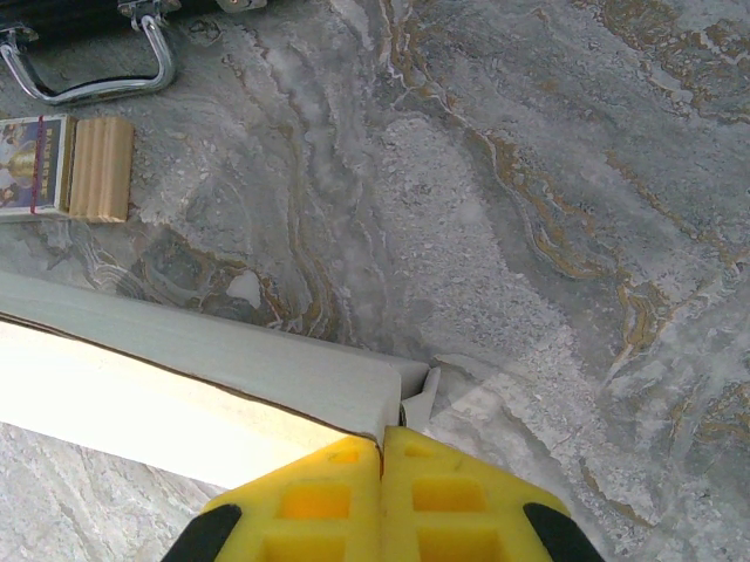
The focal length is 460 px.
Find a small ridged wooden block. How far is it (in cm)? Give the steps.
Location: (102, 158)
Opposite edges: (97, 222), (106, 117)
Span in the image = √((106 - 97)² + (222 - 117)²) = 105 px
Actual span ≈ 6.2 cm
Distance from the camera = focal length × actual span / span in the image = 460 × 6.2 / 105 = 27.2 cm
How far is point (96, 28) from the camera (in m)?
0.27
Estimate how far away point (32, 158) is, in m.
0.27
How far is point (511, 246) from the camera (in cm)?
22.5
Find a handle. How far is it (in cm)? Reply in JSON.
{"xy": [97, 90], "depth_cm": 27.4}
